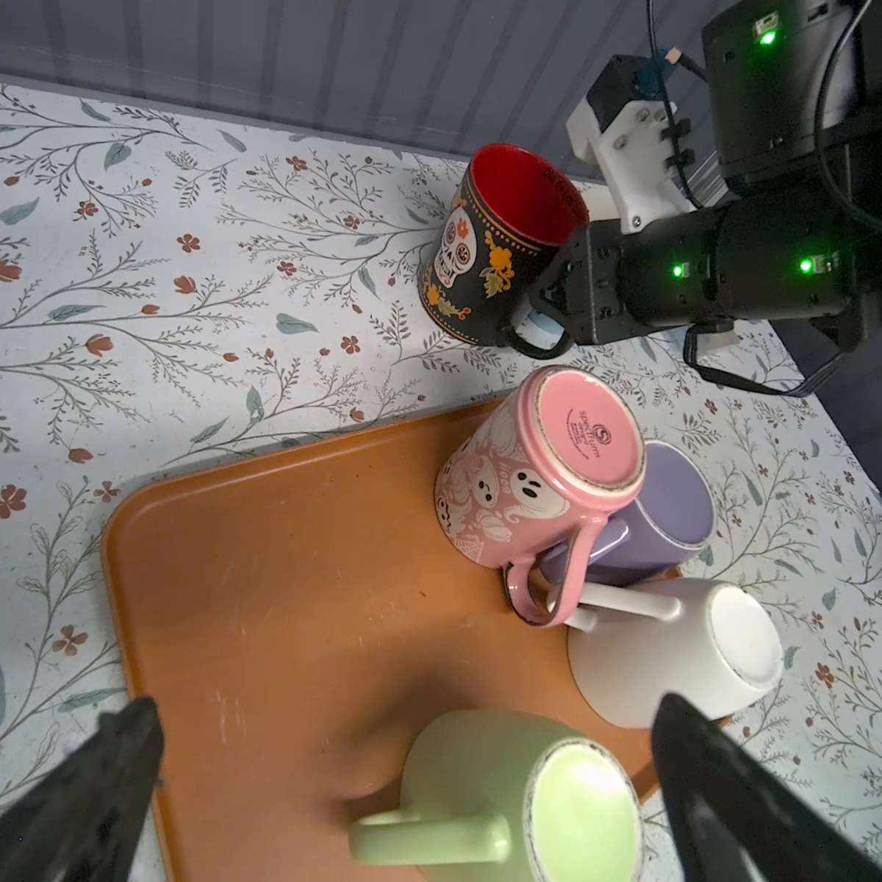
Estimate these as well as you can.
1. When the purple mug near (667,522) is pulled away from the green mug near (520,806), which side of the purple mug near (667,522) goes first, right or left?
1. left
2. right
2.
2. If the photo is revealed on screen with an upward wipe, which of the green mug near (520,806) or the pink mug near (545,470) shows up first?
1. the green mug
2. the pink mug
1.
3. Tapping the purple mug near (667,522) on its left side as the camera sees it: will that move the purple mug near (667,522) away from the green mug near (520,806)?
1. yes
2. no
1.
